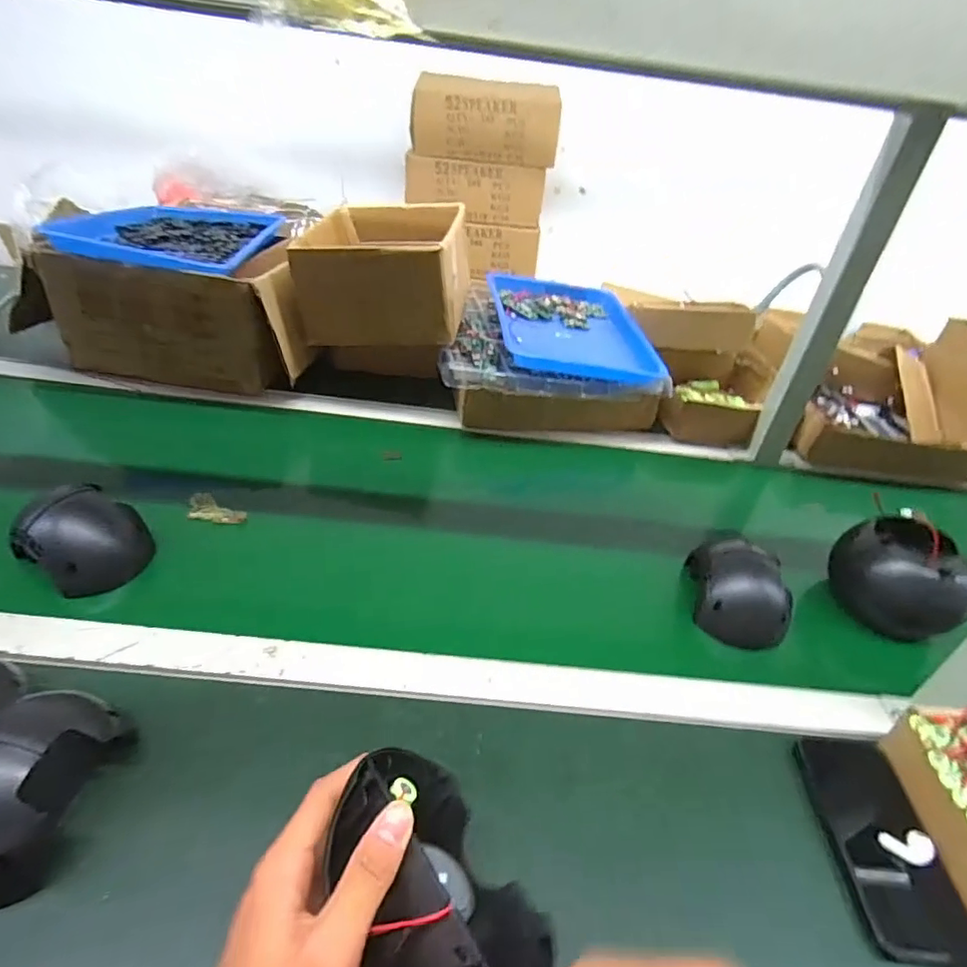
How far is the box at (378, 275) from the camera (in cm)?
91.6
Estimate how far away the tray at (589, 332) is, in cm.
95.6
